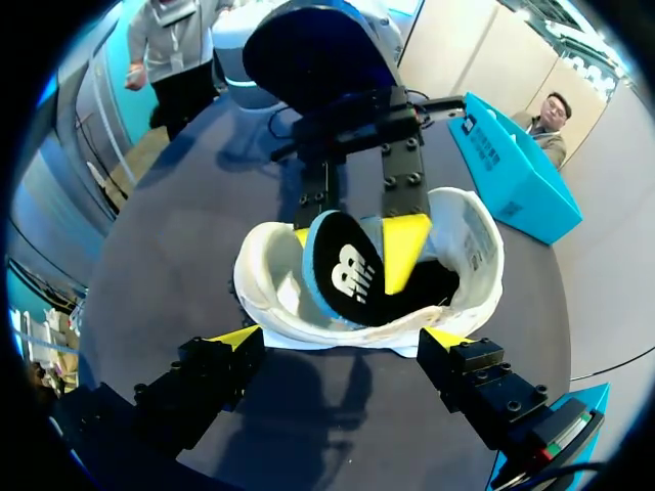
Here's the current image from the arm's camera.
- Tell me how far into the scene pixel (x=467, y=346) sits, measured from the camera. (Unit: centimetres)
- The depth of pixel (x=467, y=346) is 7 centimetres.
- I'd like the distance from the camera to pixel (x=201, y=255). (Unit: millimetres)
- The distance from the camera to pixel (x=201, y=255) is 211 millimetres.
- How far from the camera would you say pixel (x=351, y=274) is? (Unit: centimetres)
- Pixel (x=351, y=274) has a depth from the camera of 10 centimetres.
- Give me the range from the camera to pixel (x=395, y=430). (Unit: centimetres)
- Looking through the camera, pixel (x=395, y=430) is about 17 centimetres away.
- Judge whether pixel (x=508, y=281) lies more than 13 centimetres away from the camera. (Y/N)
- Y
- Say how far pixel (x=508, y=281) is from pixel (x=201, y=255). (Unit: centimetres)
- The vector from pixel (x=508, y=281) to pixel (x=201, y=255) has a length of 46 centimetres.
